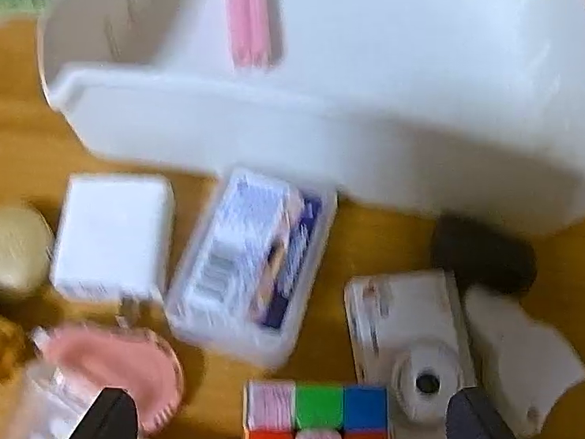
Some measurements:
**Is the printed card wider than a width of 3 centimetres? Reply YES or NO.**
YES

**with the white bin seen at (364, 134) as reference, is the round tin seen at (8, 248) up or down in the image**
down

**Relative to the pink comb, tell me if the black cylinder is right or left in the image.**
right

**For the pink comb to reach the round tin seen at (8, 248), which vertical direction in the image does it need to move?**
up

